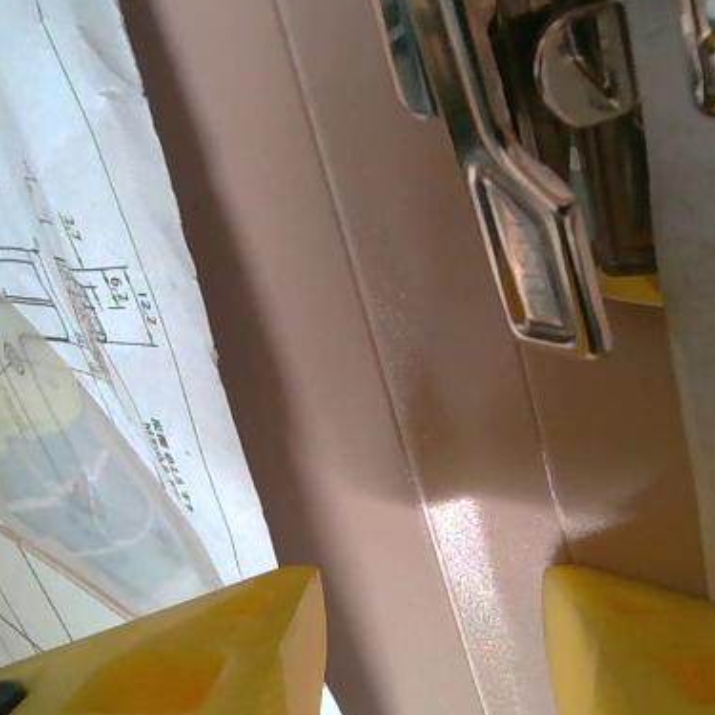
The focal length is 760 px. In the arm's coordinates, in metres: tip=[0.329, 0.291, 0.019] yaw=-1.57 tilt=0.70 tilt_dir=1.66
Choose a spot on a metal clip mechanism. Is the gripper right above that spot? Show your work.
Metal clip mechanism: pixel (548, 260)
Where the gripper would land: (478, 563)
Gap right in the image ≈ 0.011 m
Gap up in the image ≈ 0.048 m
Image right, in the arm's axes = (cos(yaw), sin(yaw)) = (cos(-1.57), sin(-1.57)) = (0.001, -1.000)
Image up, in the arm's axes = (-sin(yaw), cos(yaw)) = (1.000, 0.001)
Move = gap right × image right + gap up × image up = 0.011 × (0.001, -1.000) + 0.048 × (1.000, 0.001) = (0.048, -0.011) m
New position = tip + move = (0.329, 0.291) + (0.048, -0.011) = (0.377, 0.280) m
Length of the move = √(0.048² + (-0.011)²) = 0.049 m
Lined up (within 0.02 m)? 0.049 ≥ 0.02, so no
